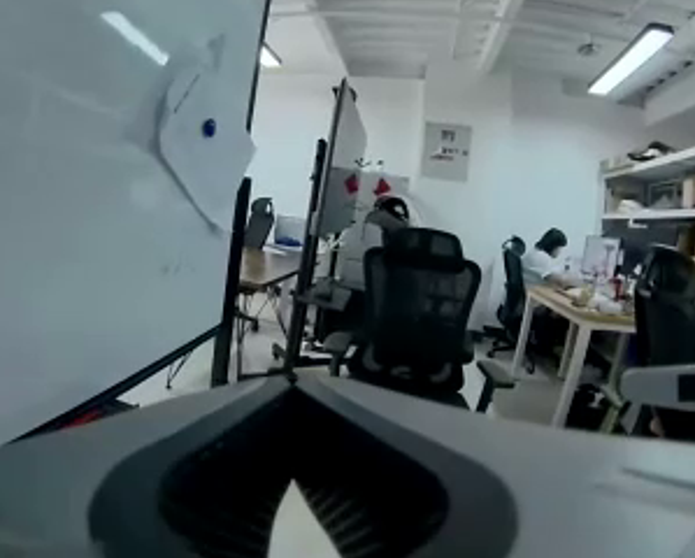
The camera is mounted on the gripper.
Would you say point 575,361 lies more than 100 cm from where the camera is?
Yes.
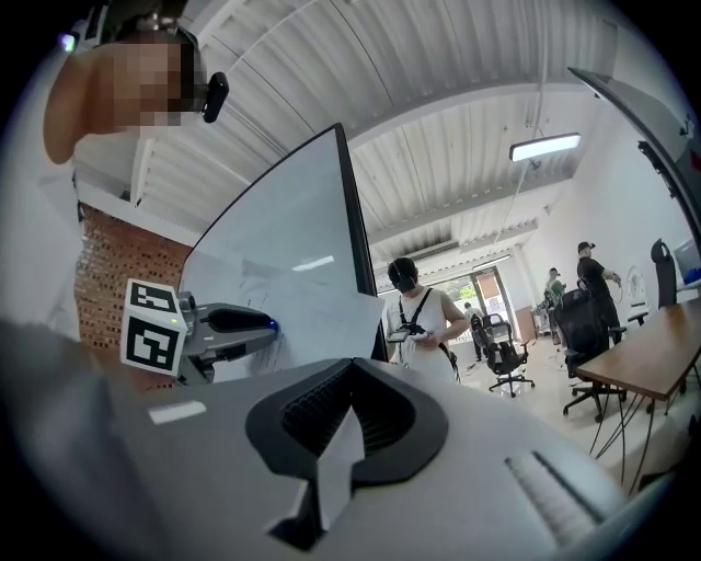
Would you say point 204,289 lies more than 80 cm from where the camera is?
No.
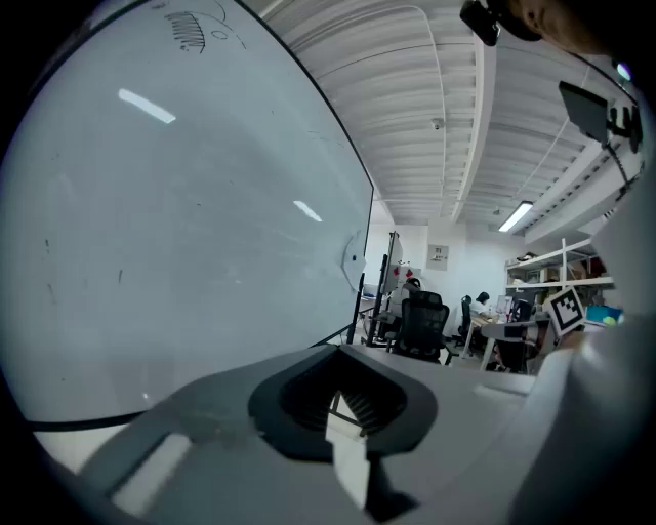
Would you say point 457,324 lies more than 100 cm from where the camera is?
Yes.
